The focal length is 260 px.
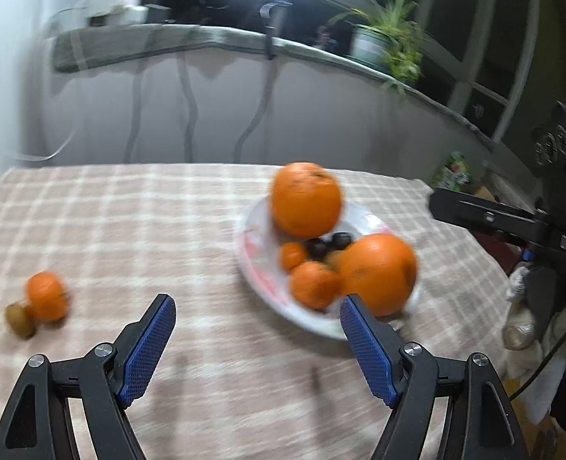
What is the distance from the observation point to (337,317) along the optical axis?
7.65 inches

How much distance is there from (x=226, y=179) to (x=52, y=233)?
0.22m

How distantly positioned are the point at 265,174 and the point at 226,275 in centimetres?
19.0

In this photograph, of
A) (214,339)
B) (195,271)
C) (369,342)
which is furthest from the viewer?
(195,271)

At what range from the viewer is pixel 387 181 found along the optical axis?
47.2cm

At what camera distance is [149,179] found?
0.916 feet

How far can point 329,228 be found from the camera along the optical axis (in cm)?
23.3

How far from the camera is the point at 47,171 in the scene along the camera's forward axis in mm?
235

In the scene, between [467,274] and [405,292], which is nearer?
[405,292]

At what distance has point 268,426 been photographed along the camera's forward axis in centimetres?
12.9

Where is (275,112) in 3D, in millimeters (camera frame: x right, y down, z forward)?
(-13, -248, 505)

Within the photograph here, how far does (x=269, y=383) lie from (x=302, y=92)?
0.52 m

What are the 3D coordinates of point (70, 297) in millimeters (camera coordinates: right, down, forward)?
(-165, 54, 147)

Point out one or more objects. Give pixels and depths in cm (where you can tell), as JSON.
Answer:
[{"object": "kiwi", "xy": [19, 320]}, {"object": "small mandarin", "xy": [46, 296], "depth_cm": 11.6}, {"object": "flowered white plate", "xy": [259, 281], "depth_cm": 17.9}, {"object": "potted plant", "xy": [385, 42], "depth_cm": 48.0}]

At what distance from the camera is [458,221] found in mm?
121

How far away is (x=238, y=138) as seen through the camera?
521 mm

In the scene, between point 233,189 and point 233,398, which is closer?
point 233,398

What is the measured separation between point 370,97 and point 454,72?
1.59 meters
